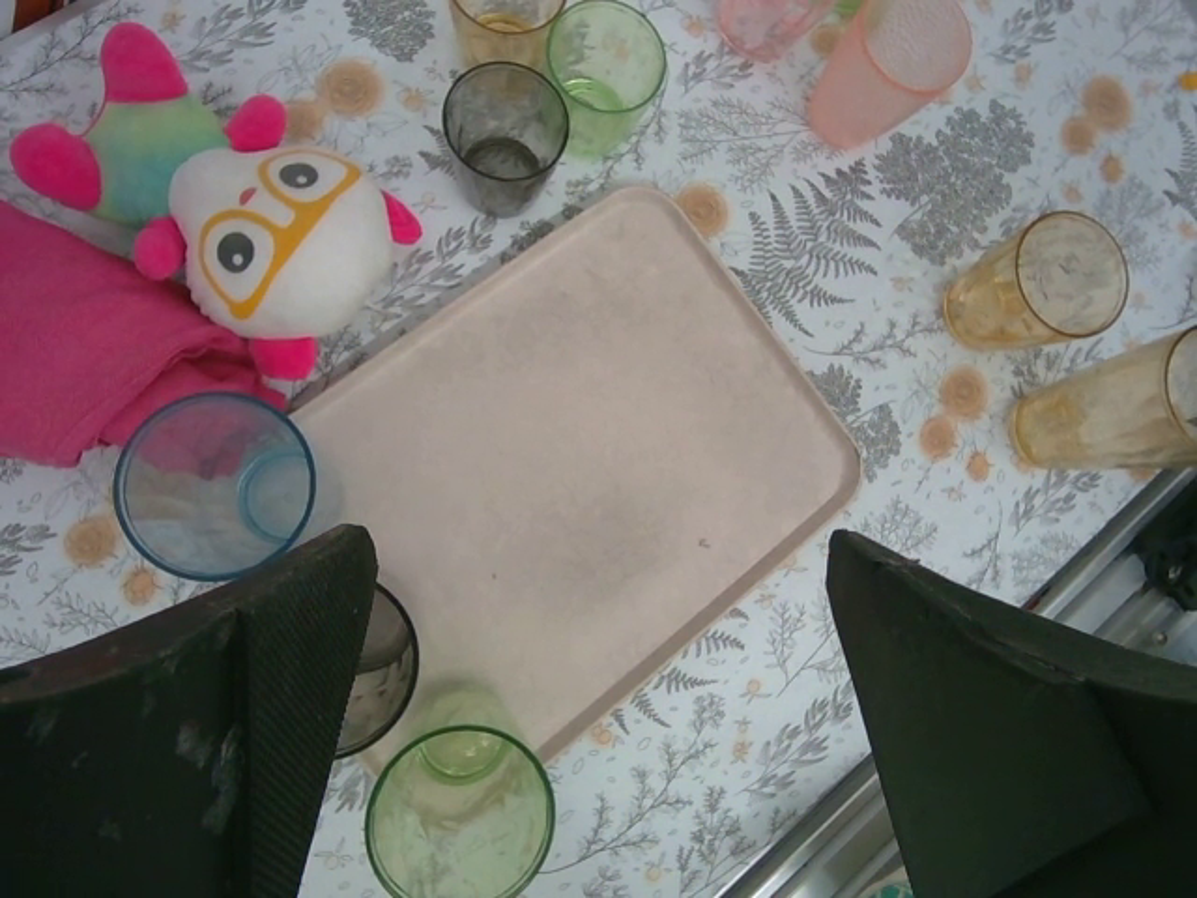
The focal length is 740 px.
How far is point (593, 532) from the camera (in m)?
0.483
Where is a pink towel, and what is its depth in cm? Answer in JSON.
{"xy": [105, 345], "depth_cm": 38.2}
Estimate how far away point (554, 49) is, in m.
0.453
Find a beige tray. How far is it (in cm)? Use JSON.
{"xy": [575, 466], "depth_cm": 48.5}
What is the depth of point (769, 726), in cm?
49.4
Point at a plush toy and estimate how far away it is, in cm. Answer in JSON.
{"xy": [281, 234], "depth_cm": 38.9}
